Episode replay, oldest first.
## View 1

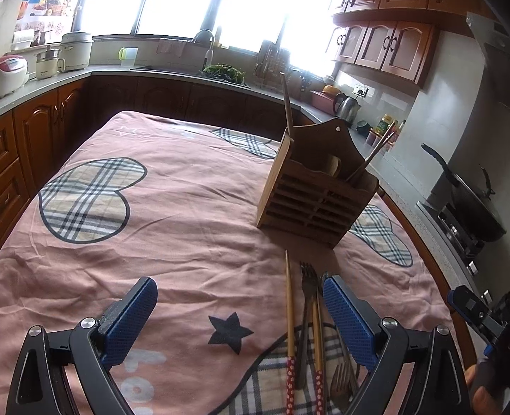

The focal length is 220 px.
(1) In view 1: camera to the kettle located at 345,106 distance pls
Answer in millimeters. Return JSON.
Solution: {"estimate_mm": 1375}
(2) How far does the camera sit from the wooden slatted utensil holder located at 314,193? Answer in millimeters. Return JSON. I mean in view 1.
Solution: {"estimate_mm": 289}
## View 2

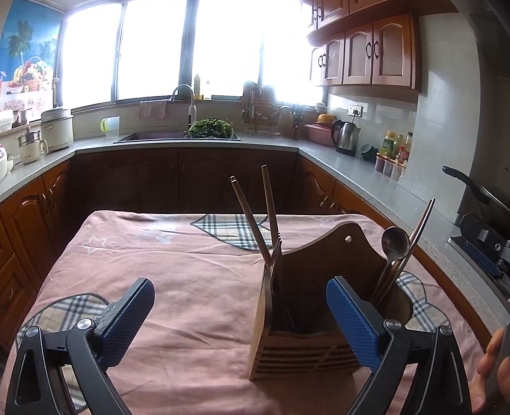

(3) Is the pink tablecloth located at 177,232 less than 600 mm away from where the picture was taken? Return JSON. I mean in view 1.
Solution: {"estimate": true}
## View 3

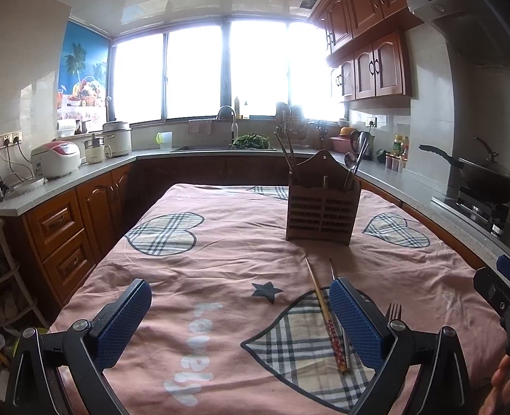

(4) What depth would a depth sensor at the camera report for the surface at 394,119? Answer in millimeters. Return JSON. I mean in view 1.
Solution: {"estimate_mm": 1147}
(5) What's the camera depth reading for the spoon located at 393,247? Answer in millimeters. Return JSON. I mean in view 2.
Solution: {"estimate_mm": 190}
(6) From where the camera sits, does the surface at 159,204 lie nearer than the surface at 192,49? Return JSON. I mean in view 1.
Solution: {"estimate": true}
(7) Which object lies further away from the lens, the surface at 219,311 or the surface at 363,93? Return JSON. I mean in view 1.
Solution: {"estimate": "surface at 363,93"}
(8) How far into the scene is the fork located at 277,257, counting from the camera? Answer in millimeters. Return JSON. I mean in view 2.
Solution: {"estimate_mm": 187}
